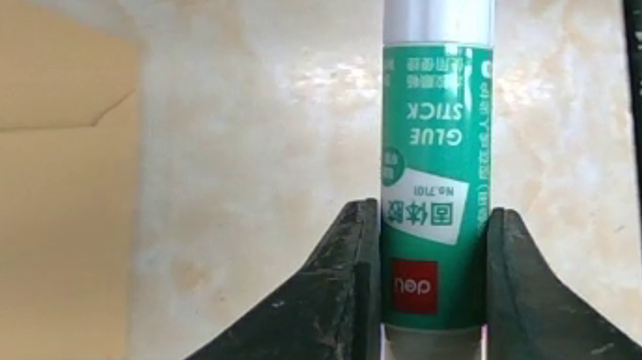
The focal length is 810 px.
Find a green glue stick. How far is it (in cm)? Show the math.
Pixel: (439, 0)
Endpoints: (381, 190), (487, 191)
Size in pixels = √((487 - 381)² + (191 - 190)²) = 106 px
Actual size ≈ 1.8 cm
Depth = focal length × actual size / size in pixels = 810 × 1.8 / 106 = 13.8 cm
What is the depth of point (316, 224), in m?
0.343
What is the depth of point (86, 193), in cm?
31.9
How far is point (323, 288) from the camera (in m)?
0.101
